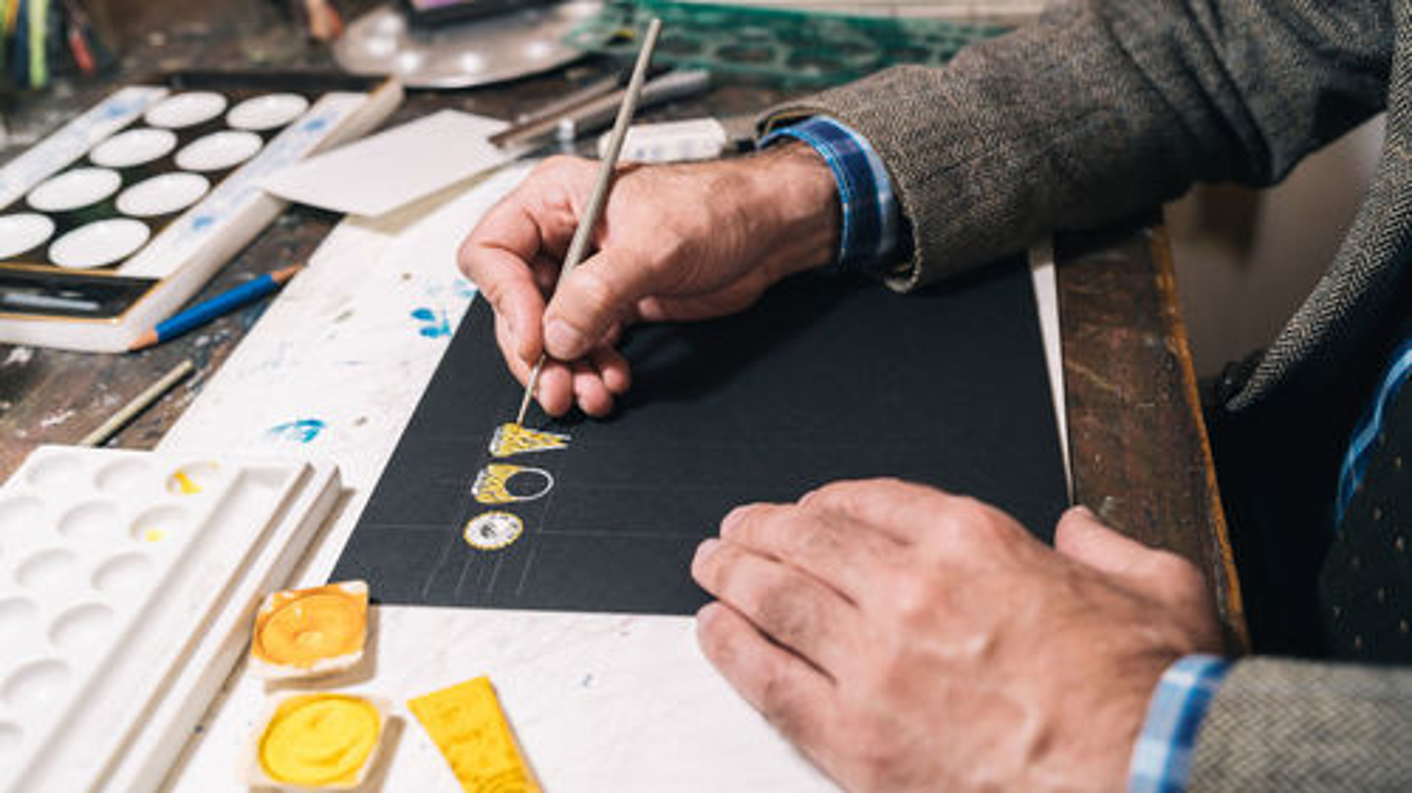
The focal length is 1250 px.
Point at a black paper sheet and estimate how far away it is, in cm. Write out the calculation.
Pixel: (718, 444)
Endpoints: (351, 540), (1040, 359)
Span in the image = sqrt((1040 - 351)**2 + (540 - 359)**2) = 712 px
Actual span ~ 24.5 cm
Depth = focal length * actual span / span in the image = 1250 * 24.5 / 712 = 43.0 cm
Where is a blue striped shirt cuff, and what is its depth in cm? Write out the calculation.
Pixel: (854, 193)
Endpoints: (817, 117), (888, 263)
Span in the image = sqrt((888 - 817)**2 + (263 - 117)**2) = 162 px
Actual span ~ 6.5 cm
Depth = focal length * actual span / span in the image = 1250 * 6.5 / 162 = 50.2 cm
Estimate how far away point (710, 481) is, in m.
0.414
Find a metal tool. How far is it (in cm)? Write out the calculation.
Pixel: (600, 184)
Endpoints: (518, 421), (659, 21)
Span in the image = sqrt((659 - 518)**2 + (421 - 21)**2) = 424 px
Actual span ~ 15.8 cm
Depth = focal length * actual span / span in the image = 1250 * 15.8 / 424 = 46.6 cm
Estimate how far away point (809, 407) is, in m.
0.438
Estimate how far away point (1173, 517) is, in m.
0.391
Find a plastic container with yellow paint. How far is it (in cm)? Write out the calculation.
Pixel: (314, 740)
Endpoints: (241, 763), (385, 721)
Span in the image = sqrt((385 - 241)**2 + (763 - 721)**2) = 150 px
Actual span ~ 4.2 cm
Depth = focal length * actual span / span in the image = 1250 * 4.2 / 150 = 35.0 cm
